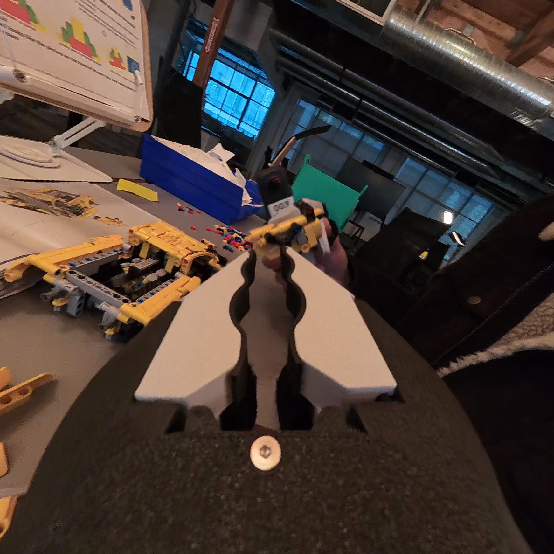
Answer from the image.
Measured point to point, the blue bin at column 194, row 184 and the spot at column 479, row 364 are 63.0 cm apart.
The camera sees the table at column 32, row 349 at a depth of 18.1 cm.
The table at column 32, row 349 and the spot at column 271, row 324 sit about 24.6 cm from each other.
